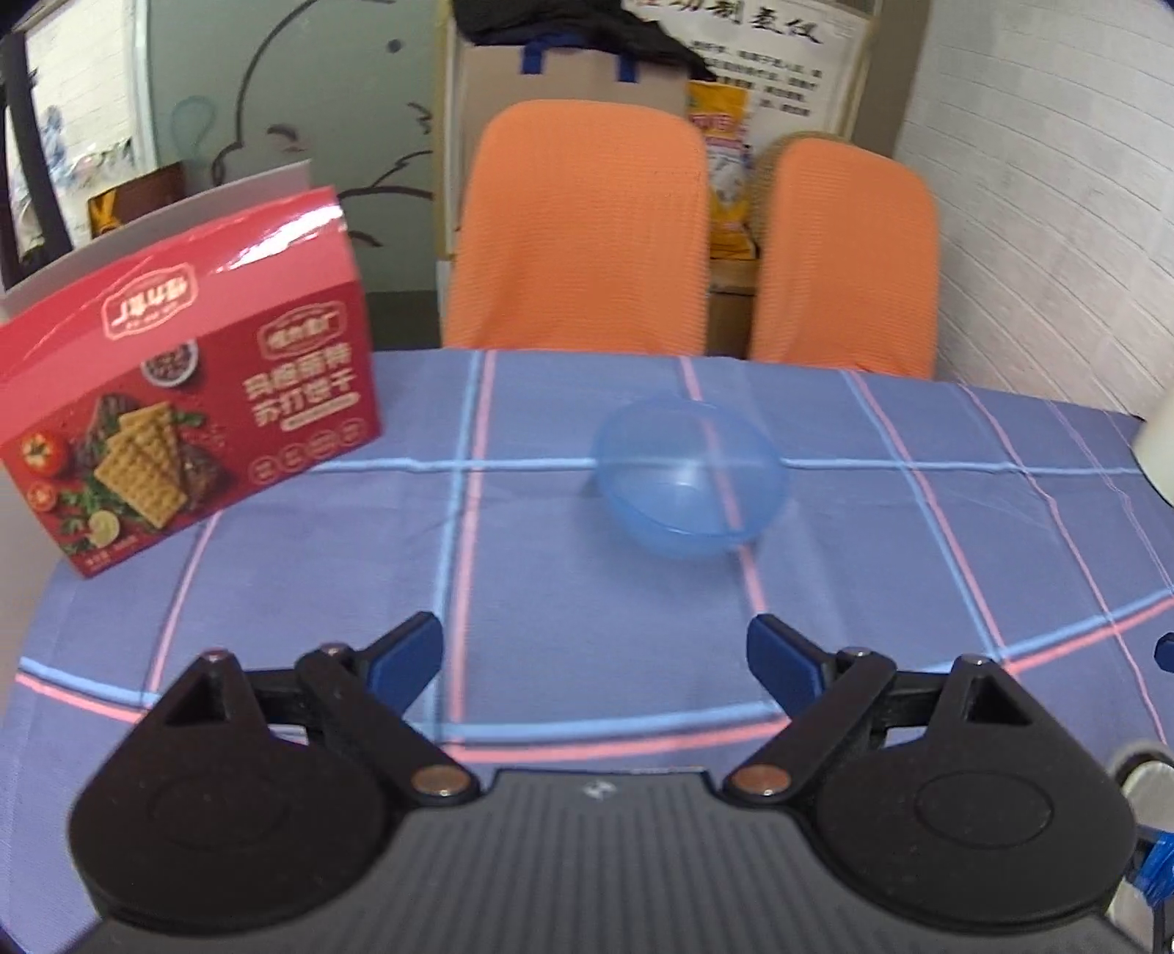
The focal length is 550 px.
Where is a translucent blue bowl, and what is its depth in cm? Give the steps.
Position in the image: (690, 478)
Opposite edges: (594, 479), (786, 471)
Size in pixels = √((786 − 594)² + (479 − 471)²) = 192 px
Physical size ≈ 10.2 cm
Depth = focal length × physical size ÷ size in pixels = 550 × 10.2 ÷ 192 = 29.2 cm
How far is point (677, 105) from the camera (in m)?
0.829
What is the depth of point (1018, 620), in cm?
26.6
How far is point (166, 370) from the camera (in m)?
0.194
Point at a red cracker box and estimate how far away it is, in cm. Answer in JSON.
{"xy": [184, 426], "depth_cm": 21.6}
